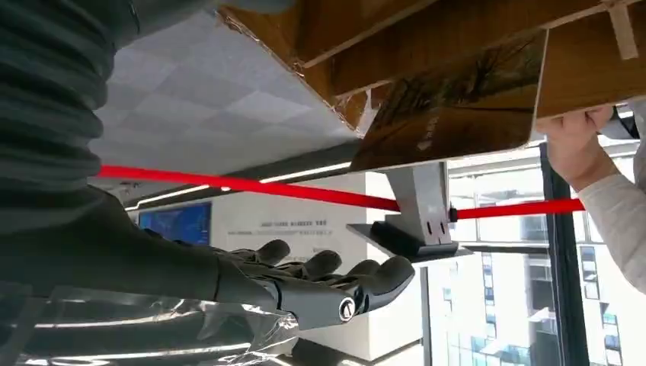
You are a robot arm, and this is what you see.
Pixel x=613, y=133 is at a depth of 840 millimeters.
